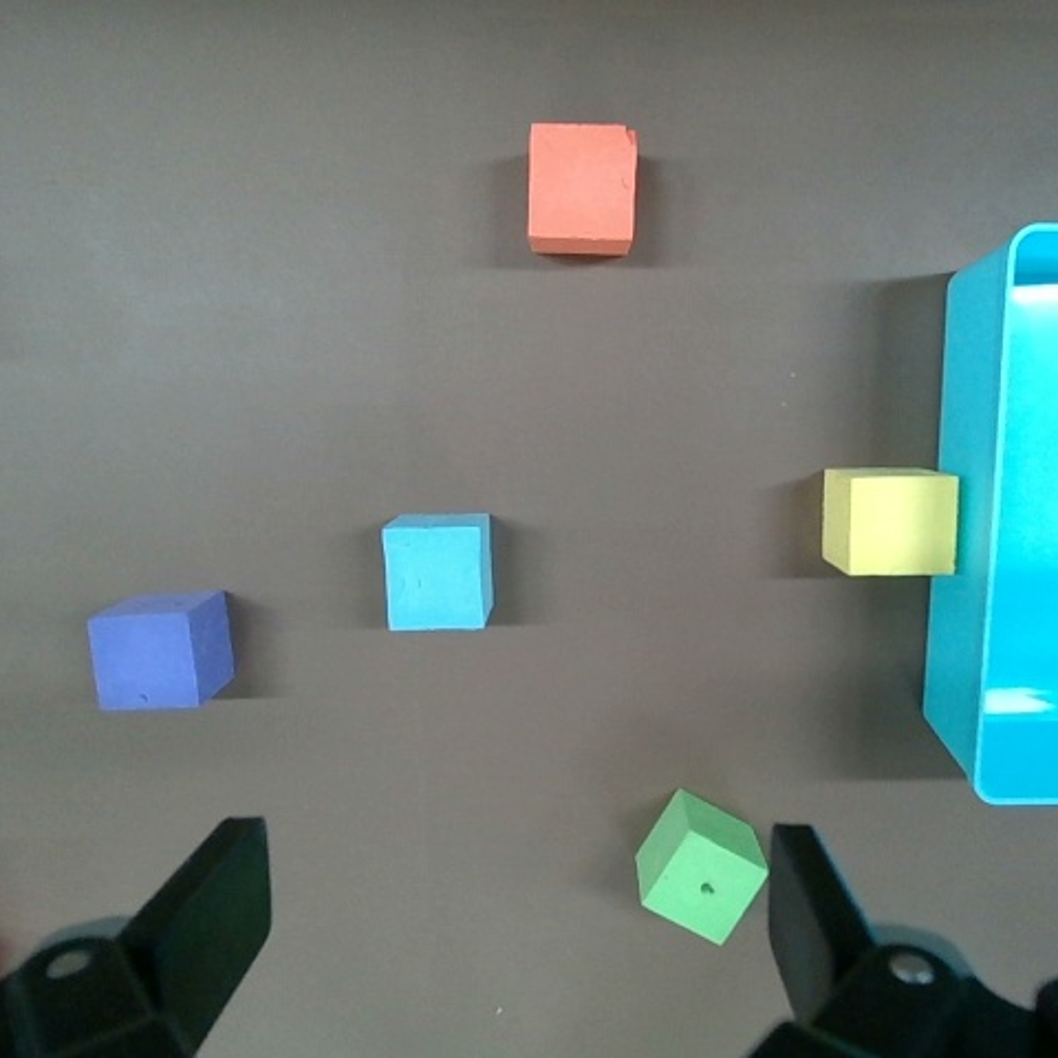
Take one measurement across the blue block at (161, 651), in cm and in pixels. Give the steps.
True span ≈ 7.1 cm
Opposite edges: (157, 595), (165, 707)
Apparent span = sqrt((165 - 157)^2 + (707 - 595)^2) = 112 px
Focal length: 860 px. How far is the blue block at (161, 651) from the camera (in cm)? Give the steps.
Depth = focal length * true span / apparent span = 860 * 7.1 / 112 = 54.5 cm
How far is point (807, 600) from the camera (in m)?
0.572
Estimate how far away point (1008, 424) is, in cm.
55.1
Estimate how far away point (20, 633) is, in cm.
57.6
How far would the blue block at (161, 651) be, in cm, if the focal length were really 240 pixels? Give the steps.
Depth = focal length * true span / apparent span = 240 * 7.1 / 112 = 15.2 cm
